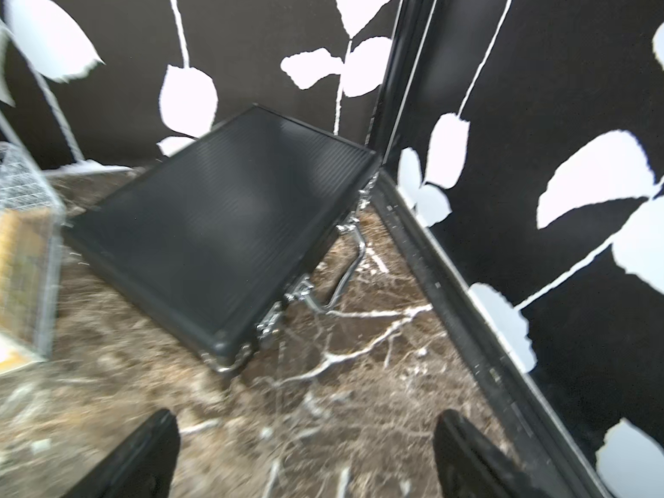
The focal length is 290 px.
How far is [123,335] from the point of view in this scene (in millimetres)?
247

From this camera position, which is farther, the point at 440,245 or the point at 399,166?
the point at 399,166

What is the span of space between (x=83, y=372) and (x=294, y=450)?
189 mm

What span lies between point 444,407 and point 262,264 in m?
0.20

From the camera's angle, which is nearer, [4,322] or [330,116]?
[4,322]

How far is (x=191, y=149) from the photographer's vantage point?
0.33m

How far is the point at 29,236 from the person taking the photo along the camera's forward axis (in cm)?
24.7

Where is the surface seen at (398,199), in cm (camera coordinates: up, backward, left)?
(7.5, -49.3, -10.7)

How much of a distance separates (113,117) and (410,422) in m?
0.49

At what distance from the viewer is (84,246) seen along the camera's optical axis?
0.23 metres

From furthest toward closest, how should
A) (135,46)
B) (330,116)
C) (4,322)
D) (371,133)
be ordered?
(371,133) → (330,116) → (135,46) → (4,322)

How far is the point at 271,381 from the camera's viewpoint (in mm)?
247

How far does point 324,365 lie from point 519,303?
9.06 inches

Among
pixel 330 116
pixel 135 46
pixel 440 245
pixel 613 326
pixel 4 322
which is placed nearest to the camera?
pixel 4 322

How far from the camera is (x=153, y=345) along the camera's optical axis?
0.810ft

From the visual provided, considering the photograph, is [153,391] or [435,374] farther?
[435,374]

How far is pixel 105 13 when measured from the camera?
0.30 m

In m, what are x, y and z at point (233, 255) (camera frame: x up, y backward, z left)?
(-0.006, -0.247, 0.088)

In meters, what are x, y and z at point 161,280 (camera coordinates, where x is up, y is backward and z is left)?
(-0.024, -0.221, 0.140)

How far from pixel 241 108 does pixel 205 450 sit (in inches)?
15.80

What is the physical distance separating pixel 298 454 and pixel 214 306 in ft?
0.41

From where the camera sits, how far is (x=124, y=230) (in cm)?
24.3

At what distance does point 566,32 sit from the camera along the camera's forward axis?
0.27m
